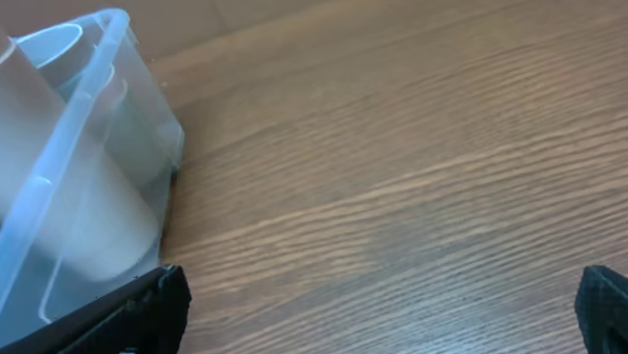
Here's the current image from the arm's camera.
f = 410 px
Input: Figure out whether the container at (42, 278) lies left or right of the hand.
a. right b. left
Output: b
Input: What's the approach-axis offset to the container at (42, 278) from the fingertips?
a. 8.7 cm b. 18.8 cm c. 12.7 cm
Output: a
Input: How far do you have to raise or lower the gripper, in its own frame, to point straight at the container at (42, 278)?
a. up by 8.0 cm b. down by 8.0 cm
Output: b
